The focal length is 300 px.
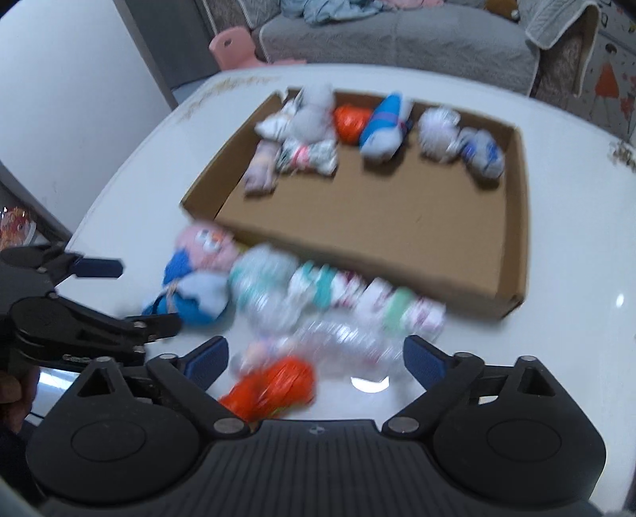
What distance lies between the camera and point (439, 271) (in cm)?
24.3

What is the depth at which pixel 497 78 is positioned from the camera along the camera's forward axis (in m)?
0.779

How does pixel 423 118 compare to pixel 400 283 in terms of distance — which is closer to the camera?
pixel 400 283

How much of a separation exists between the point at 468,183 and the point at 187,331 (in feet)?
1.074

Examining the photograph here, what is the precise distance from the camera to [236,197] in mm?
331

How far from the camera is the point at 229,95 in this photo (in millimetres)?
488

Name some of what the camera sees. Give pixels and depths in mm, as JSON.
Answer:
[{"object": "shallow cardboard box", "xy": [512, 222], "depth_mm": 225}, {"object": "grey sofa", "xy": [398, 44], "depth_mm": 843}]

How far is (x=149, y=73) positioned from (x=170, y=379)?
5.414 feet

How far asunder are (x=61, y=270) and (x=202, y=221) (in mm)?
147

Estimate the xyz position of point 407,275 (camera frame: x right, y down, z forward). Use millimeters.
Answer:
(66, 3, 205)

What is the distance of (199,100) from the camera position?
51.1 centimetres

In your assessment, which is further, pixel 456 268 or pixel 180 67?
pixel 180 67

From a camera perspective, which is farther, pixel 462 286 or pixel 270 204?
pixel 270 204

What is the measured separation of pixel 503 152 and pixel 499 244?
0.138 m

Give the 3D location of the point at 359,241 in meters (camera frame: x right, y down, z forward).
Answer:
(0.041, -0.027, 0.271)

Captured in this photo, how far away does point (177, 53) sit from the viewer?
1.589 metres

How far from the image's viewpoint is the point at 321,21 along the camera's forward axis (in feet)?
2.810

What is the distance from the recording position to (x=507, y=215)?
246mm
